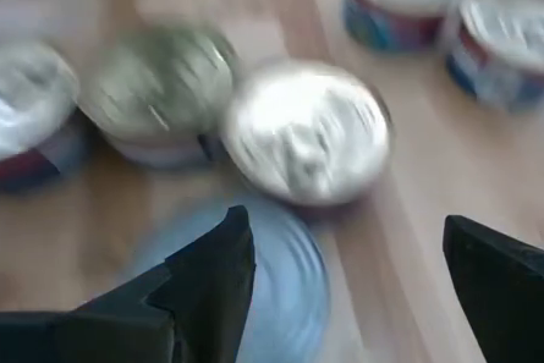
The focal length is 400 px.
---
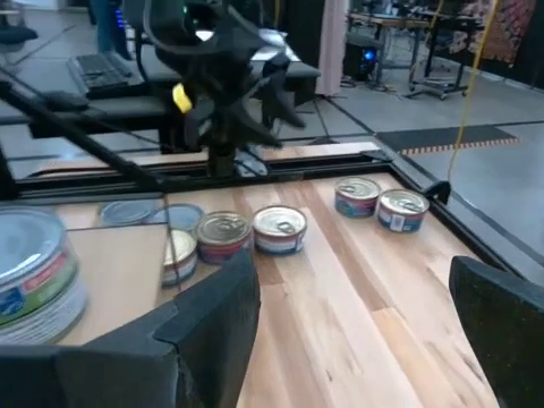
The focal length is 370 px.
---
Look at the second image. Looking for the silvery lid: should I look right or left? left
